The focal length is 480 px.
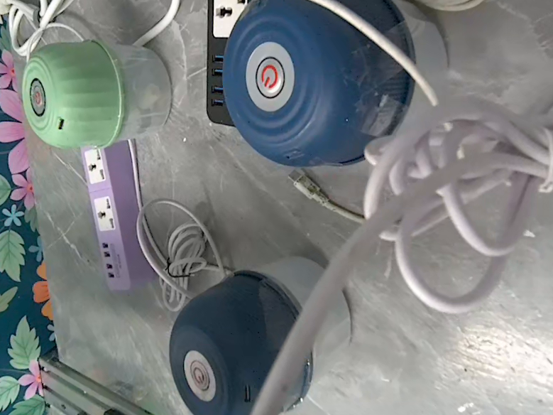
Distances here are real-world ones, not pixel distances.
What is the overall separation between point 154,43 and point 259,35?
262 mm

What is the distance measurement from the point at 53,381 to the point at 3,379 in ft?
0.27

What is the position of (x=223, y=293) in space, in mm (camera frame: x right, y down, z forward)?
(-35, 51, 311)

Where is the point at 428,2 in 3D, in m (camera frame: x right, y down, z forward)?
(0.085, -0.109, 0.274)

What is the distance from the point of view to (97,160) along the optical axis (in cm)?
49.3

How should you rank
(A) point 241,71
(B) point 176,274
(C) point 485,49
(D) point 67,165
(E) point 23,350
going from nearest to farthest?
(A) point 241,71
(C) point 485,49
(B) point 176,274
(D) point 67,165
(E) point 23,350

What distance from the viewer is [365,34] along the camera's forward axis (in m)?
0.21

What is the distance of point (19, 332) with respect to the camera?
2.492 feet

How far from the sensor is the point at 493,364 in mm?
301

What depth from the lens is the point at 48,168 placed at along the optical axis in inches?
25.12

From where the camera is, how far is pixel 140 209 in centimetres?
50.6

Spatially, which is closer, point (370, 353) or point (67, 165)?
point (370, 353)

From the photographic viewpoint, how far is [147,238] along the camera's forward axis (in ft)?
1.66

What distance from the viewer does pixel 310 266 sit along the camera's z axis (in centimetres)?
35.9

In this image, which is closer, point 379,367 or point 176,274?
point 379,367

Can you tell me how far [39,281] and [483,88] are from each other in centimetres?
74.5

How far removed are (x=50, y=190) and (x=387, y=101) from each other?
566mm
